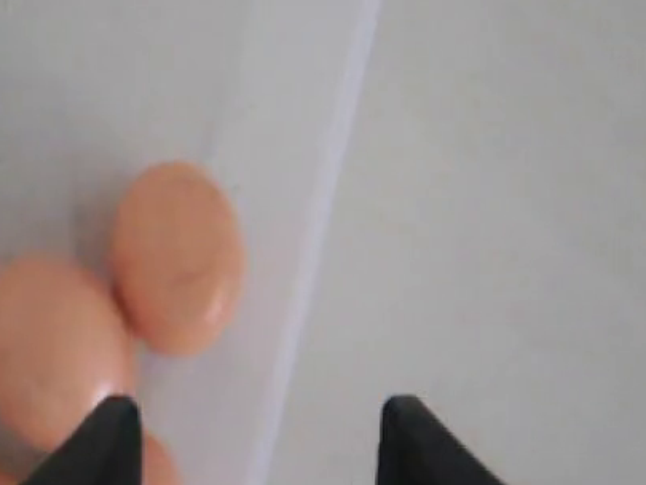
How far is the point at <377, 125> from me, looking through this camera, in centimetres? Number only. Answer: 30.4
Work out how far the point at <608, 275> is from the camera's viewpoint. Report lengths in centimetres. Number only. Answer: 36.7
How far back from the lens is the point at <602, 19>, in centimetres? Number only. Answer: 35.9
